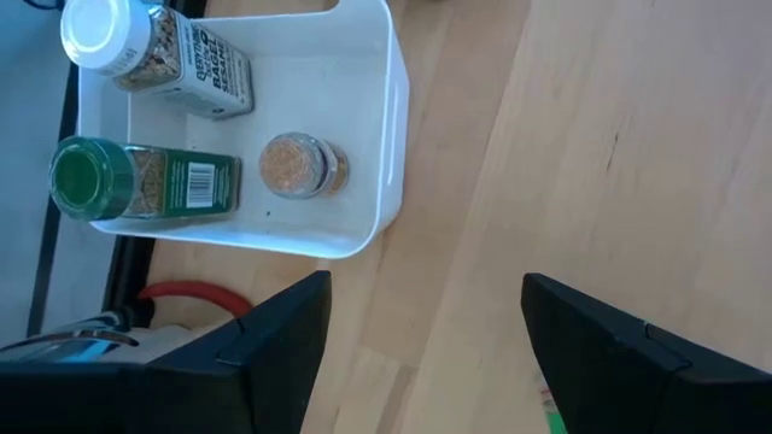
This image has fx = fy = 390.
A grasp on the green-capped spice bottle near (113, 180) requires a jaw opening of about 4.1 cm.
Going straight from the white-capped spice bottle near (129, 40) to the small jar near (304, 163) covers 10.4 cm.
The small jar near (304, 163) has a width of 3.8 cm.
